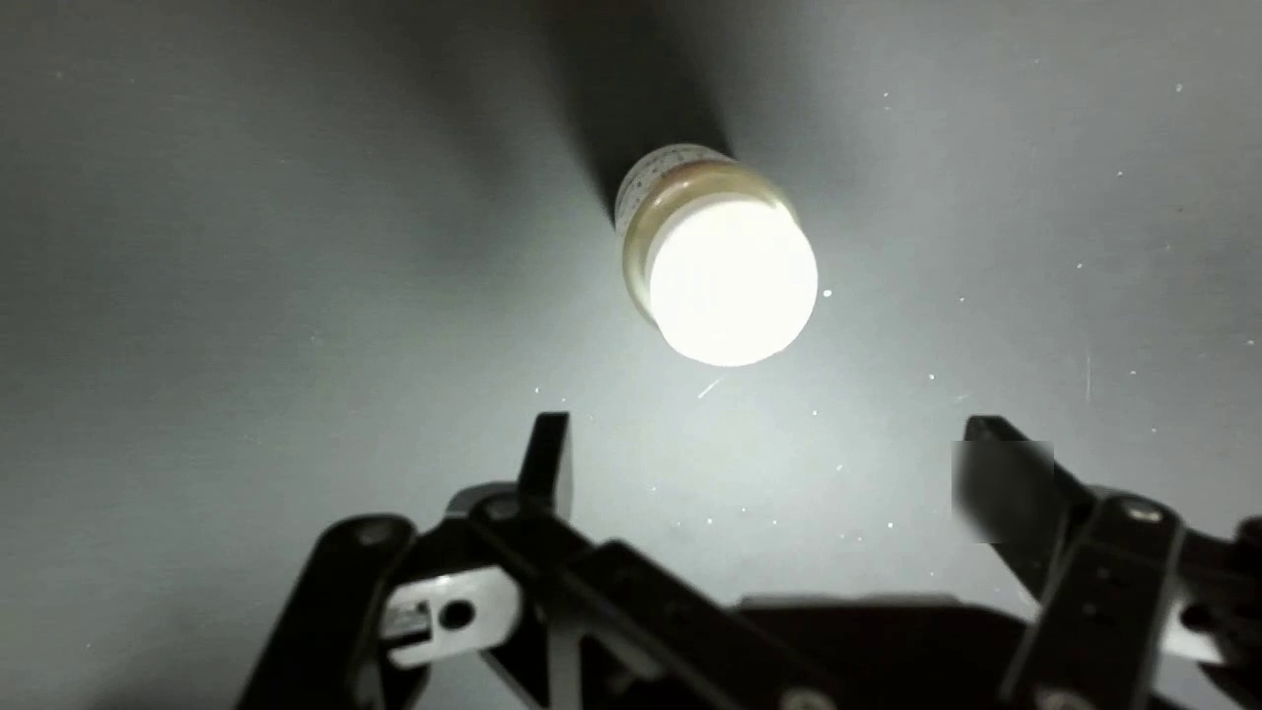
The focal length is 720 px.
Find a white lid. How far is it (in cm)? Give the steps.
Position in the image: (730, 269)
Endpoints: (732, 193), (732, 366)
Apparent size = 366 - 193 = 173 px
Actual size ~ 4.2 cm
Distance = focal length * actual size / apparent size = 720 * 4.2 / 173 = 17.5 cm
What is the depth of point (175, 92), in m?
0.25
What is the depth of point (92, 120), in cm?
24.9
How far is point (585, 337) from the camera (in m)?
0.29
